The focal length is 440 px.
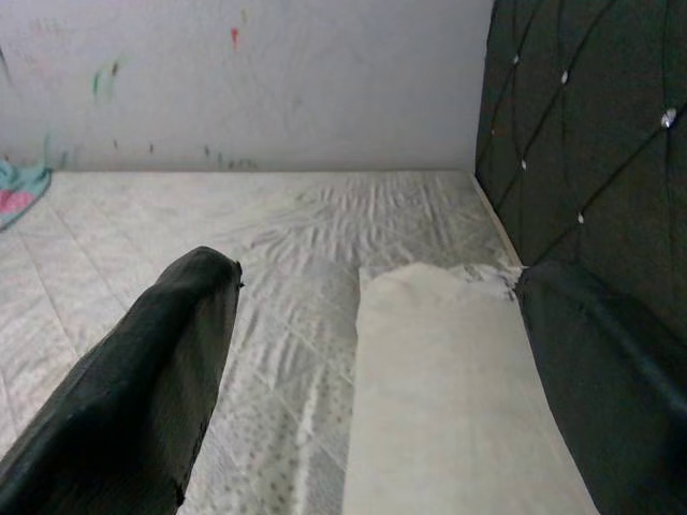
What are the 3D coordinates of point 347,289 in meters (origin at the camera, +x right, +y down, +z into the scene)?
(0.004, 0.065, 0.777)

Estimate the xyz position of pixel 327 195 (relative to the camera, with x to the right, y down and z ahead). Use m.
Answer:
(-0.044, -0.147, 1.118)

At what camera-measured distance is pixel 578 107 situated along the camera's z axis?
1.974 ft

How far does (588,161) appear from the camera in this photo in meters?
0.572

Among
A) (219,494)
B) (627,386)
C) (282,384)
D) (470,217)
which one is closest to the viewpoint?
(627,386)

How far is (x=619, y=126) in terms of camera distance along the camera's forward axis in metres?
0.500

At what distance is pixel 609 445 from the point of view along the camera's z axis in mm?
71

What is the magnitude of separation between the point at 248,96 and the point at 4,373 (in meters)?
0.881

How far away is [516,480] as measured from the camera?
1.020ft

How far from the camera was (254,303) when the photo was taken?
75.1 cm

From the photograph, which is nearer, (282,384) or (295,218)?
(282,384)

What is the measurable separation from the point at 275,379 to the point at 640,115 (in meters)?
0.540

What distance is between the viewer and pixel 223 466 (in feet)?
1.616

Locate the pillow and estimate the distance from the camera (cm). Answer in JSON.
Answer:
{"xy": [440, 376], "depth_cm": 41.4}

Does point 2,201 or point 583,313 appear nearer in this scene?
point 583,313

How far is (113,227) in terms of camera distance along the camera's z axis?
1012mm

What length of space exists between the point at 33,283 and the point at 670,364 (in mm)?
992

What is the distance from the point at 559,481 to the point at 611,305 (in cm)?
29.8
